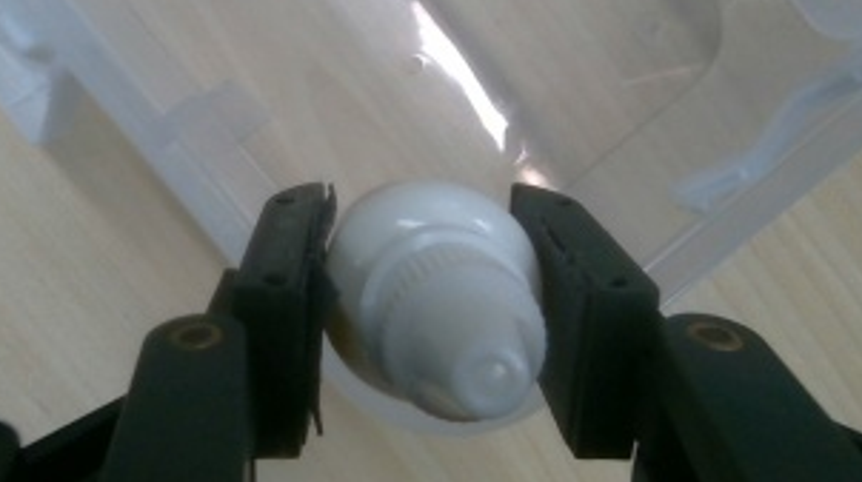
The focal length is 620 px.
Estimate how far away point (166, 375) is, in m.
0.063
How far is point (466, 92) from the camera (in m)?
0.236
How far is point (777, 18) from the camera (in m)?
0.239
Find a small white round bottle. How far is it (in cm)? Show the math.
Pixel: (426, 269)
Edges: (338, 300), (538, 300)
Apparent span = 538 - 338 = 200 px
Actual span: about 2.6 cm
Depth = focal length * actual span / apparent span = 620 * 2.6 / 200 = 8.1 cm
